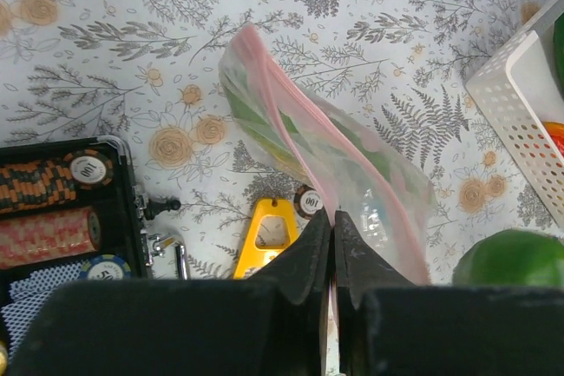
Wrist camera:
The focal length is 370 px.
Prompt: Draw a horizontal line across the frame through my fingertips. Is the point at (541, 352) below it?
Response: yes

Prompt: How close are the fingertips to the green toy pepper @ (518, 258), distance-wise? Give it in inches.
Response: 3

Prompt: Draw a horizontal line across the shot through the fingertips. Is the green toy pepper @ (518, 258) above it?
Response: no

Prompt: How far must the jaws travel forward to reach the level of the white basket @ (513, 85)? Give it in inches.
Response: 10

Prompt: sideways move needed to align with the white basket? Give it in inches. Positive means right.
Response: 8

